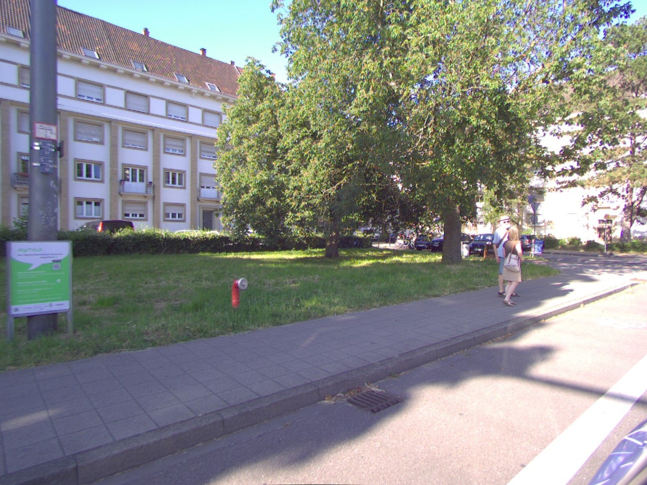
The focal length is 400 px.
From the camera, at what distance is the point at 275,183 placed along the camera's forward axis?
16.3 m

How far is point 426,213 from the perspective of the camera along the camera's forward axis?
844 inches

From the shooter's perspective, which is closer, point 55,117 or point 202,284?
point 55,117

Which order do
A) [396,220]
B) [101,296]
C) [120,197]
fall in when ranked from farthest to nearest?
[120,197]
[396,220]
[101,296]

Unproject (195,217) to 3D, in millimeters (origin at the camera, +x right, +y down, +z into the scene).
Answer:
(-12604, -2381, 39337)

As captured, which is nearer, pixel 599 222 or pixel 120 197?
pixel 120 197

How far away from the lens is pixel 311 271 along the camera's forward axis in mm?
12142

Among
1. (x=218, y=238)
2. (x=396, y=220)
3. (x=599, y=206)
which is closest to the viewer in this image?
(x=218, y=238)

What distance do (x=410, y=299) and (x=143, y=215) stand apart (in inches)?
1327

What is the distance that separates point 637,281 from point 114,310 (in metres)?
14.5

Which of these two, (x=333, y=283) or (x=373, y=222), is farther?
(x=373, y=222)

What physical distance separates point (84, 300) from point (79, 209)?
30.3 metres

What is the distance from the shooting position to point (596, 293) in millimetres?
9669

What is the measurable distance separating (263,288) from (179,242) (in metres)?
14.2

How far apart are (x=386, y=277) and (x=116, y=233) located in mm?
15014

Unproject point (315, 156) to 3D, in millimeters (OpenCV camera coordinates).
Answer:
(-347, -3350, 16168)

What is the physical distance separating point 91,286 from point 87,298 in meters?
1.76

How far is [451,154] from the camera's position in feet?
37.5

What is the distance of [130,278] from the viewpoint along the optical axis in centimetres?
1017

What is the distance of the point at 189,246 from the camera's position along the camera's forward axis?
72.2 ft

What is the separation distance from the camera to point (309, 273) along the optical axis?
38.4 ft

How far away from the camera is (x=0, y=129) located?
1137 inches

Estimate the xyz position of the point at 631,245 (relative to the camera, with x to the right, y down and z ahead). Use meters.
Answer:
(24.82, 0.19, 32.94)
